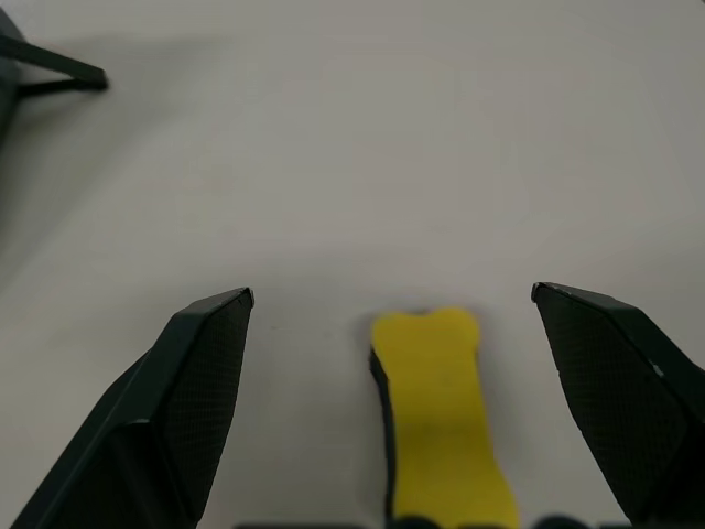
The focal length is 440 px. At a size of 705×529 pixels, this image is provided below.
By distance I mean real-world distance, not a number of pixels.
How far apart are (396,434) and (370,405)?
0.024 metres

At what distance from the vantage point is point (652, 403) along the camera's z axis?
0.064m

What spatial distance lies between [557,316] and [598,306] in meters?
0.016

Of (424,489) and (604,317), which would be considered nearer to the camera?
(604,317)

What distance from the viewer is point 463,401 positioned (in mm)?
129

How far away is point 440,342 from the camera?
139mm

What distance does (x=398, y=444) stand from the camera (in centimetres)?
11.9

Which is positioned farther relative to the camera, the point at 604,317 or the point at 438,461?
the point at 438,461

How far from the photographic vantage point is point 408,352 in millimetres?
137

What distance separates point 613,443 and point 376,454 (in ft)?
0.256

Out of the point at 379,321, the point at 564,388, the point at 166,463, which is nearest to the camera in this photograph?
the point at 166,463

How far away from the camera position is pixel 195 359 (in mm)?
70

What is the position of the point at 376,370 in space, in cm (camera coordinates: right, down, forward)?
(0.9, 3.5, 14.1)

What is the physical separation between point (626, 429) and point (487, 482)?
60mm

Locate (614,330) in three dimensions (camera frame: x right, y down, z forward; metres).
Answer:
(0.045, 0.011, 0.073)

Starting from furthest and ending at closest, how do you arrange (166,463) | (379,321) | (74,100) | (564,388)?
(74,100) → (379,321) → (564,388) → (166,463)

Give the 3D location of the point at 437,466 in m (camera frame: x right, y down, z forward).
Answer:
(0.025, 0.056, 0.119)

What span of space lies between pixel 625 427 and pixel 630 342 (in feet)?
0.047

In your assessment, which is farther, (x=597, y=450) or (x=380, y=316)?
(x=380, y=316)

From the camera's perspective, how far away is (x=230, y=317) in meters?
0.089

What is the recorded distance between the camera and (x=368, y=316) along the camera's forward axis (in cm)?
15.6

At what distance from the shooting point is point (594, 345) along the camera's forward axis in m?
0.079
